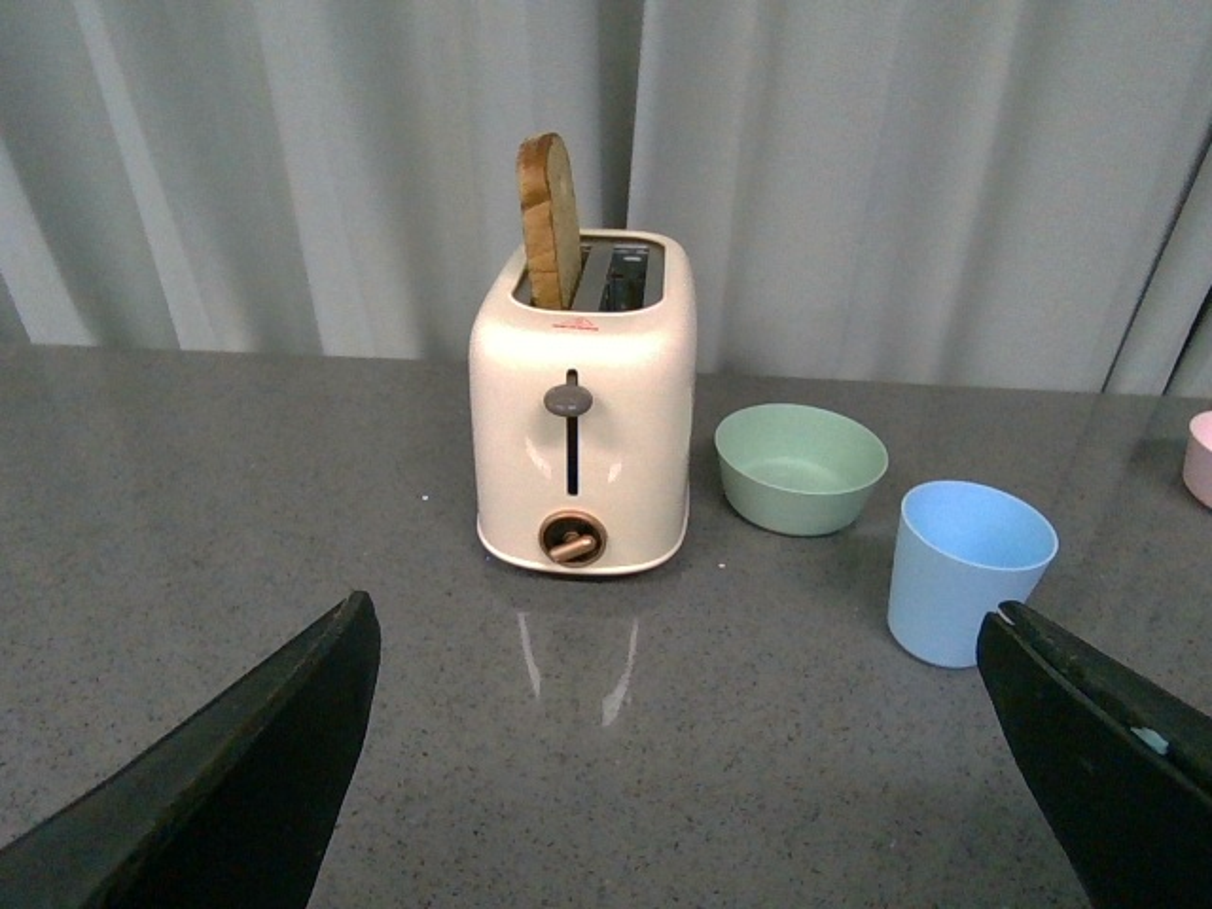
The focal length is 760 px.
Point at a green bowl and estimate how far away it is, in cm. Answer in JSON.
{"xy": [802, 468], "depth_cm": 58.0}
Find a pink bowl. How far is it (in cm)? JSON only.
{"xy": [1197, 468], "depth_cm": 56.0}
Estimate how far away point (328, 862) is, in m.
0.316
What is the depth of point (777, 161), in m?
0.636
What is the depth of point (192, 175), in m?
0.671
